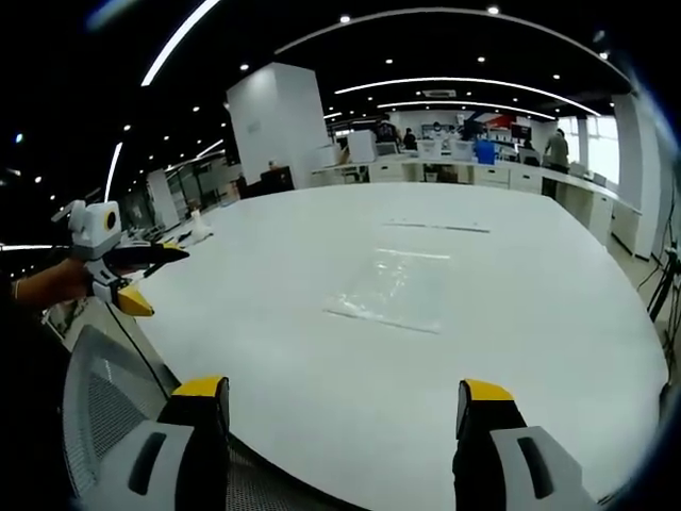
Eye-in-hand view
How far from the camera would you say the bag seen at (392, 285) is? about 0.367 m
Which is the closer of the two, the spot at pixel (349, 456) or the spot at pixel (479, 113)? the spot at pixel (349, 456)
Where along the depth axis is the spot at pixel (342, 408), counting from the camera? about 0.201 m
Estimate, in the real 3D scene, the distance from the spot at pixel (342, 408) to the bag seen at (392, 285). about 0.219 m
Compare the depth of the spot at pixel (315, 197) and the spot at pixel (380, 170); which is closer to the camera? the spot at pixel (315, 197)
